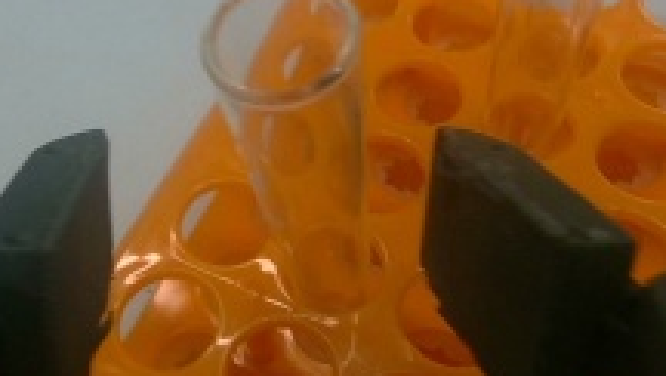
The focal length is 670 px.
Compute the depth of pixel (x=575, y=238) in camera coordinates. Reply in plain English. Looks like 7.3 centimetres.
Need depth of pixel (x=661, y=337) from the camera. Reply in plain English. Somewhere near 6.9 centimetres.
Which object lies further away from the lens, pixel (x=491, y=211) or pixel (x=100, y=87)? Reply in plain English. Pixel (x=100, y=87) is farther.
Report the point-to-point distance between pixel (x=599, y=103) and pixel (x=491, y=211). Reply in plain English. Roughly 7.2 centimetres.
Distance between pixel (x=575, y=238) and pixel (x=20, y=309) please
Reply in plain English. I'd say 5.9 centimetres.
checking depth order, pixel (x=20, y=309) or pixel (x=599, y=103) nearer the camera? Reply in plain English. Pixel (x=20, y=309) is nearer.
